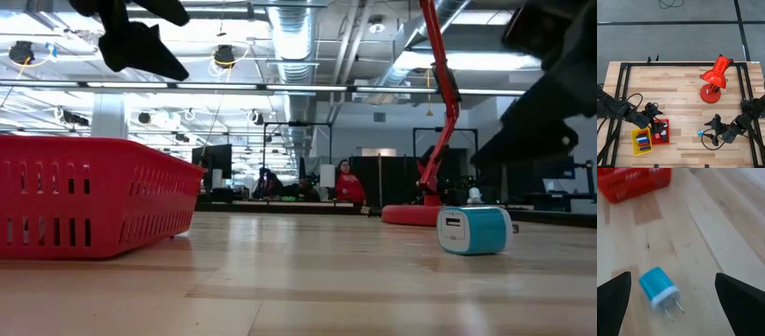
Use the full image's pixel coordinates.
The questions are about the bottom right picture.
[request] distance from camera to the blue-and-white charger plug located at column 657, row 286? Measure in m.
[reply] about 0.143 m
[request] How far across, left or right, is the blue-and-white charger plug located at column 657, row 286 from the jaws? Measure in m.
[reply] left by 0.013 m
